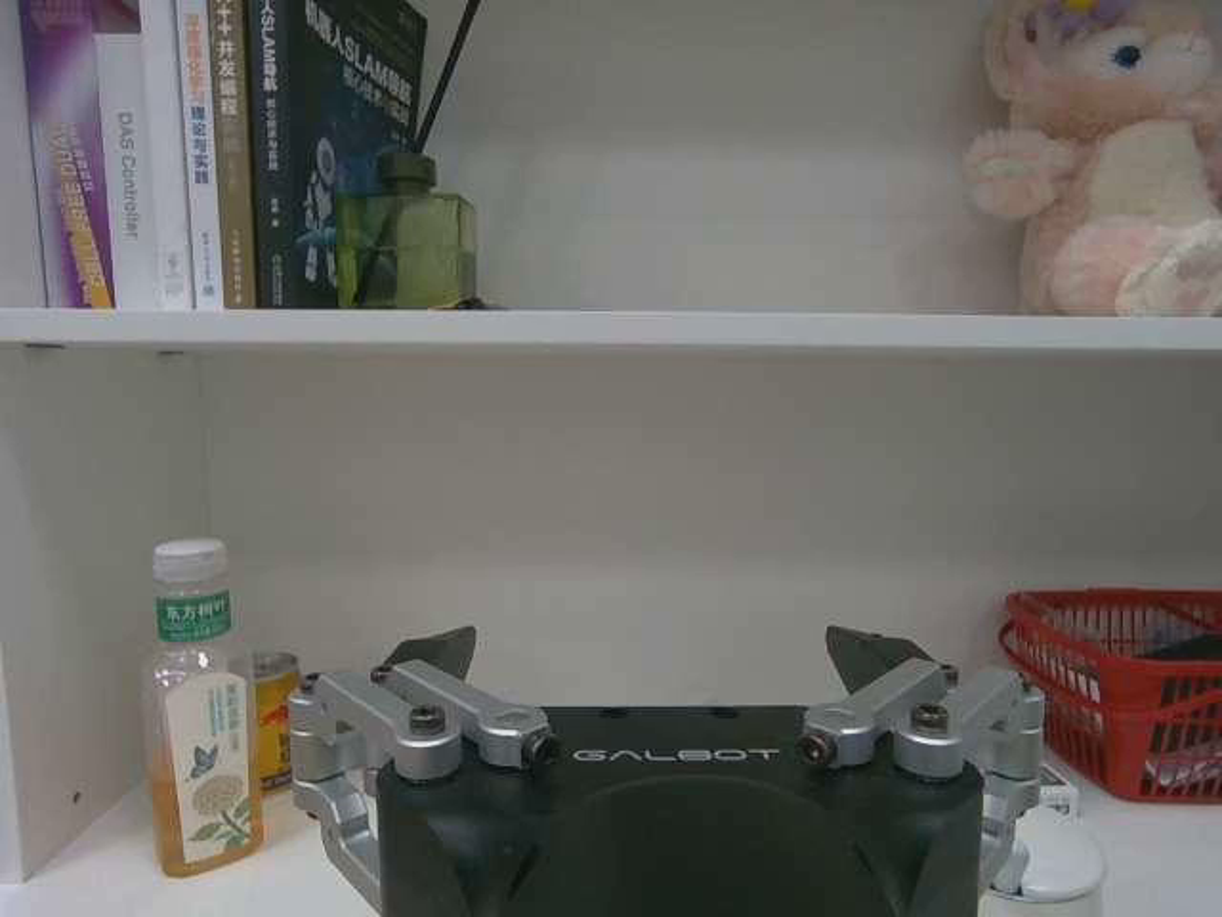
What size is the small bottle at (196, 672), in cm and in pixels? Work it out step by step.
Physical size ~ 20.6 cm
Edges: (187, 542), (210, 868)
Apparent size = sqrt((210 - 187)**2 + (868 - 542)**2) = 327 px
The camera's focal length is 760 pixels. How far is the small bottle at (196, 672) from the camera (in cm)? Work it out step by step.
Depth = focal length * physical size / apparent size = 760 * 20.6 / 327 = 47.9 cm
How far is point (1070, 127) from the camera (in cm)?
56.2
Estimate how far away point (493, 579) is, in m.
0.68
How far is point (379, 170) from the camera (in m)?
0.53
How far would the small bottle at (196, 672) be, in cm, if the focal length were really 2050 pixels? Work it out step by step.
Depth = focal length * physical size / apparent size = 2050 * 20.6 / 327 = 129.1 cm
